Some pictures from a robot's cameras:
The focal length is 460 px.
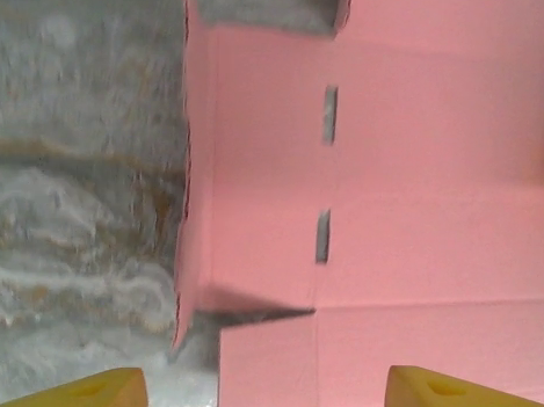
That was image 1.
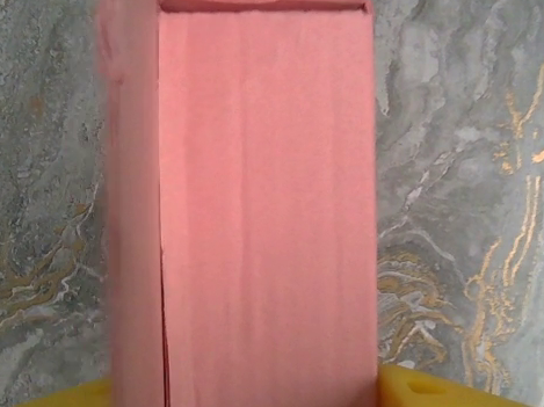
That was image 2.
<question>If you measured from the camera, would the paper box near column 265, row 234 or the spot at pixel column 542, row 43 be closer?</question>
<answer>The paper box near column 265, row 234</answer>
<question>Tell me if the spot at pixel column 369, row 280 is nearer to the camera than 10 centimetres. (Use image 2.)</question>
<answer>Yes</answer>
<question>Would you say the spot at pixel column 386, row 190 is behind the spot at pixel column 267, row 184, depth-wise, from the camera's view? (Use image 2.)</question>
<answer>Yes</answer>
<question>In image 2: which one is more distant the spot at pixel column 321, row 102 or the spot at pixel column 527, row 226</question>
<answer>The spot at pixel column 527, row 226</answer>
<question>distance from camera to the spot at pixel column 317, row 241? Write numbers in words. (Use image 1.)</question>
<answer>Seventeen centimetres</answer>
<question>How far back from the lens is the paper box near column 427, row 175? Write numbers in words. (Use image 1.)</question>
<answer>Eighteen centimetres</answer>
